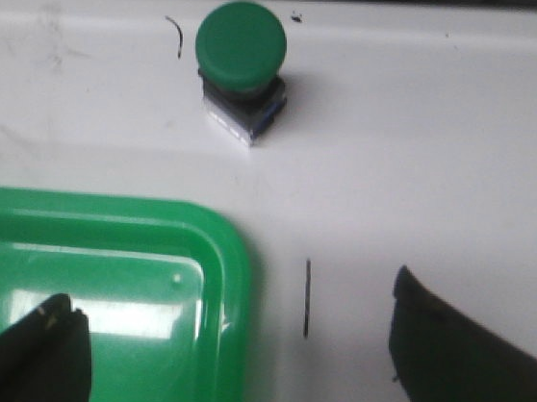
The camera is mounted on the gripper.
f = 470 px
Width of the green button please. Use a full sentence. The green button has a width of 3.8 cm.
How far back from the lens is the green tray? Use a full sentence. Seen from the camera, the green tray lies at a depth of 25.2 cm.
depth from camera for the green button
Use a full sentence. Along the camera's viewing axis, the green button is 20.2 cm out.
